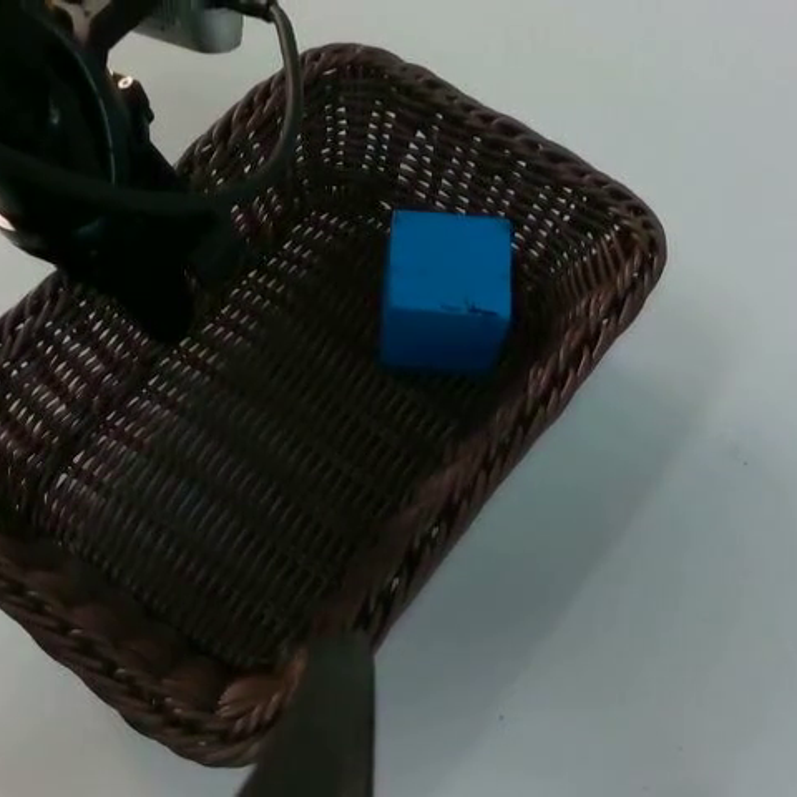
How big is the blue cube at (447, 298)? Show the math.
Physical size ~ 6.7 cm
Edges: (441, 371), (454, 215)
Size in pixels = sqrt((454 - 441)**2 + (371 - 215)**2) = 157 px
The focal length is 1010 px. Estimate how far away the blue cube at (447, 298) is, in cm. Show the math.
Distance from the camera = focal length * physical size / size in pixels = 1010 * 6.7 / 157 = 43.1 cm
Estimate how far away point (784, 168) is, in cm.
52.2
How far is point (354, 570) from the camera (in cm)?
40.2
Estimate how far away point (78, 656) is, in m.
0.342
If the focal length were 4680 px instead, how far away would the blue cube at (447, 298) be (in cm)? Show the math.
Distance from the camera = focal length * physical size / size in pixels = 4680 * 6.7 / 157 = 199.7 cm
